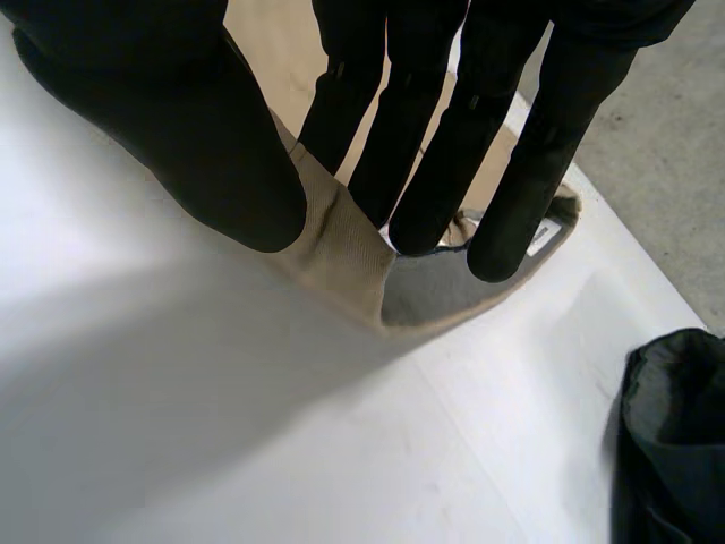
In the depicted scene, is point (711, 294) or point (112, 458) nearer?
point (112, 458)

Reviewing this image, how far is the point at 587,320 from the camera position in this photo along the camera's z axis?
370 mm

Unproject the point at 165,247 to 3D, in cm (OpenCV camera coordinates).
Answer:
(-7.6, -0.8, 17.6)

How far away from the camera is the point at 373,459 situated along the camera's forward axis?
0.180m

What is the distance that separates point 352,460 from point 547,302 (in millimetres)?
231

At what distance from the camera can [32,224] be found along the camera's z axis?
0.494 feet

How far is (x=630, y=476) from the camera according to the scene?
0.874ft

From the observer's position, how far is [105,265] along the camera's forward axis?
6.23 inches

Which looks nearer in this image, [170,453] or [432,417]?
[170,453]

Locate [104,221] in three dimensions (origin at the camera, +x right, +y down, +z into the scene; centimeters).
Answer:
(-9.5, -1.8, 16.7)

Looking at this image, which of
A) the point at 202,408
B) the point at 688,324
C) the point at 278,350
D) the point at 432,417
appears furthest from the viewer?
the point at 688,324

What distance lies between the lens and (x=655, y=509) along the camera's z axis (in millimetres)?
240

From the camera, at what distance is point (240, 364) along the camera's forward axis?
6.64 inches

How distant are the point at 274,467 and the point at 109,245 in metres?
0.100

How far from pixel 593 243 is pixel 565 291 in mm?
152

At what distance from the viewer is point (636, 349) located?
0.376 metres

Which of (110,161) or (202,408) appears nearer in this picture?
(202,408)

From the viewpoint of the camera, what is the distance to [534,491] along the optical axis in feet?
0.739

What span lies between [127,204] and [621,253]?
54.9 centimetres

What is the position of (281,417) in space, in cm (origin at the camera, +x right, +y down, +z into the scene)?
(-2.9, 5.6, 16.7)

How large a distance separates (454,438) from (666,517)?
129mm

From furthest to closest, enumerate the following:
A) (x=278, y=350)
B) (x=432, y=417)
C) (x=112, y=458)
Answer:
(x=432, y=417) > (x=278, y=350) > (x=112, y=458)

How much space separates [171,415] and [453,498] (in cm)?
12.5
